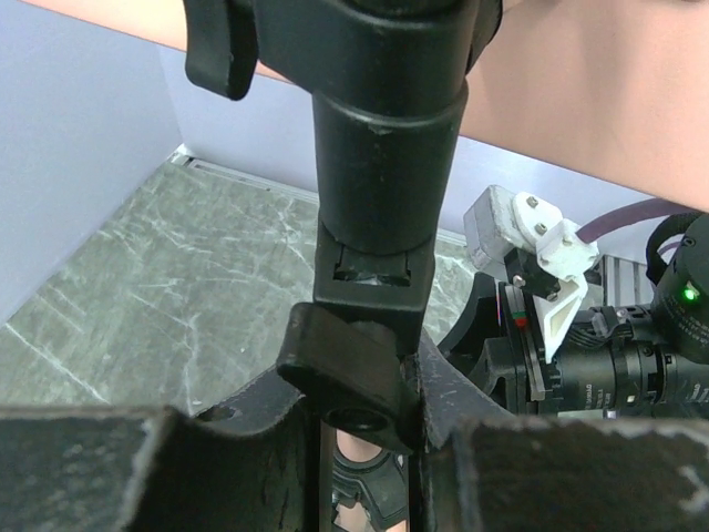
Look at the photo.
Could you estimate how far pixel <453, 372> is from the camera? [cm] It's roughly 9.5 centimeters from the lens.
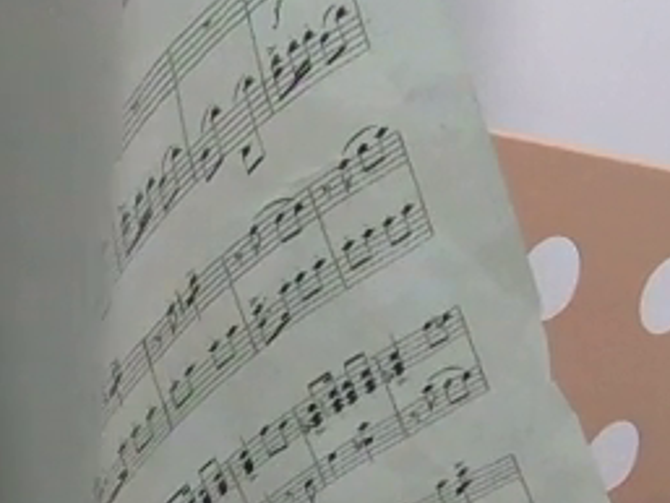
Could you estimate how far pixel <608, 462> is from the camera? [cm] It's roughly 30.3 centimeters from the lens.
